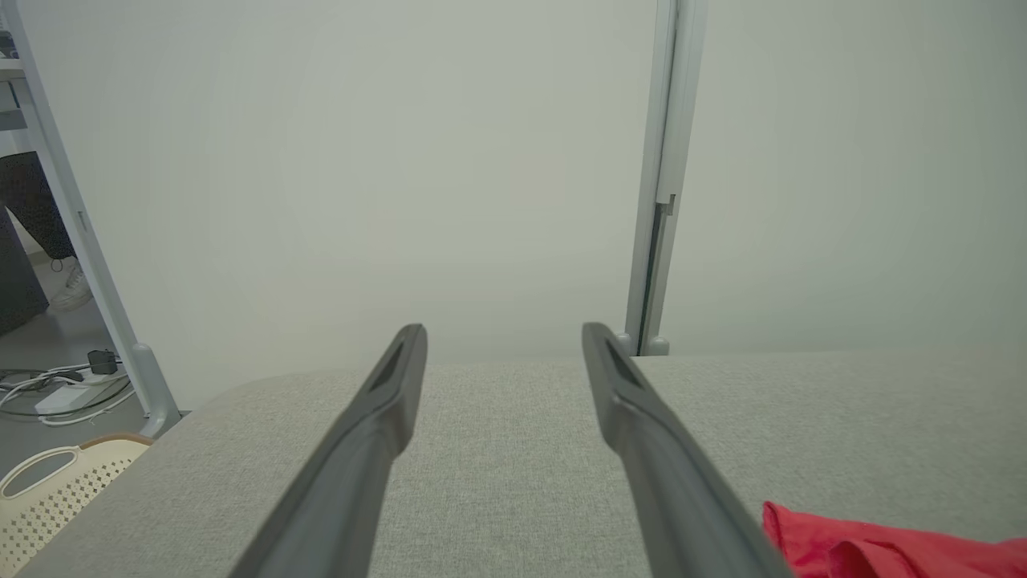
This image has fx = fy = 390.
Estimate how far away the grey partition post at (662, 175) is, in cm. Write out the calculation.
Real span ≈ 6.6 cm
Opposite edges: (642, 173), (683, 178)
Apparent span = √((683 − 642)² + (178 − 173)²) = 41 px
Depth = focal length × real span ÷ apparent span = 390 × 6.6 ÷ 41 = 62.8 cm
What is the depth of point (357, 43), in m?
0.573
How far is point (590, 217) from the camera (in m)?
0.680
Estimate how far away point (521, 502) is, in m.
0.259
